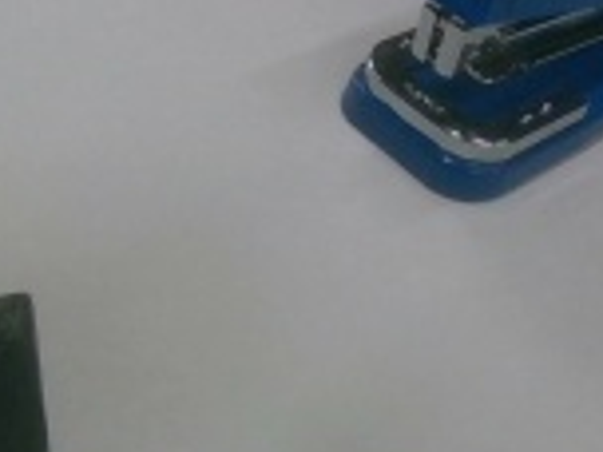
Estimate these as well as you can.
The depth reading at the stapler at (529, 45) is 9.5 in.
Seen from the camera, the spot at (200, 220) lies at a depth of 8.6 in.
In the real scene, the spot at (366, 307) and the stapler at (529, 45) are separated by 3.6 in, point to point.
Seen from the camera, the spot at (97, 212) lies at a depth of 8.5 in.
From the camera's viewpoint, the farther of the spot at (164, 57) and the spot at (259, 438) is the spot at (164, 57).
